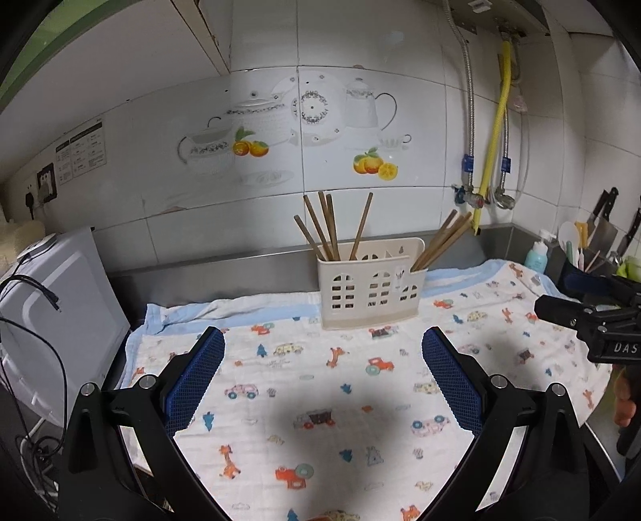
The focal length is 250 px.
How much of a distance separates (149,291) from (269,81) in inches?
19.34

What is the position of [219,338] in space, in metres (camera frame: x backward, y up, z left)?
(-0.103, -0.037, 0.048)

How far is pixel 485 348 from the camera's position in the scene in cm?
35.5

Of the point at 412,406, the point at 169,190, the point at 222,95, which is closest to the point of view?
the point at 412,406

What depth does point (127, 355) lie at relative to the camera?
339 millimetres

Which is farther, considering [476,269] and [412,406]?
[476,269]

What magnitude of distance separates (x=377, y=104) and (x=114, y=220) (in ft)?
1.96

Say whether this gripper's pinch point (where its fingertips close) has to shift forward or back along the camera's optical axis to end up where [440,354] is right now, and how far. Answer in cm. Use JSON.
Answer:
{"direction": "back", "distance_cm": 4.0}

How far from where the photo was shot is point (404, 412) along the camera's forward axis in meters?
0.28

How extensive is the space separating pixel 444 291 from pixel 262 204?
44.0 centimetres

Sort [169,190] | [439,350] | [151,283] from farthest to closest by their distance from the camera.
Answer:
[151,283] → [169,190] → [439,350]

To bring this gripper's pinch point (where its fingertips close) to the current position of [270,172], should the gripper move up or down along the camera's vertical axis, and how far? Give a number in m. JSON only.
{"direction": "up", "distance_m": 0.195}

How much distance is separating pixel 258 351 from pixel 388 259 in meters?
0.27

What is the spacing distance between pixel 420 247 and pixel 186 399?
17.33 inches

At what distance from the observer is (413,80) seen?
395 mm

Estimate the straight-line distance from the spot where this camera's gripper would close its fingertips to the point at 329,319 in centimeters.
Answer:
31.2

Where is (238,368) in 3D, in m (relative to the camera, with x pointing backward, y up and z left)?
(-0.356, -0.178, 0.138)

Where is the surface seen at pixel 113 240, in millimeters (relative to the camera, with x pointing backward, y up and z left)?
(-398, 42, 463)

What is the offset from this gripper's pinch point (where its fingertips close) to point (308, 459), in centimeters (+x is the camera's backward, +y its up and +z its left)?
(-9.6, -20.8, 1.8)

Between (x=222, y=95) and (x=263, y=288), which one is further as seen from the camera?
(x=263, y=288)

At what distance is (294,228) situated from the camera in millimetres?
490

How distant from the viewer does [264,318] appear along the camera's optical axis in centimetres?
47.0

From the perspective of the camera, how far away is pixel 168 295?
455 mm

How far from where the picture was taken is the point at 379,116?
42.2 cm

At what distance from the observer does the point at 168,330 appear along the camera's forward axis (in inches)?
16.79

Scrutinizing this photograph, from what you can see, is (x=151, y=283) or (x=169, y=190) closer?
(x=169, y=190)

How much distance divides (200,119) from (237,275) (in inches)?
12.33
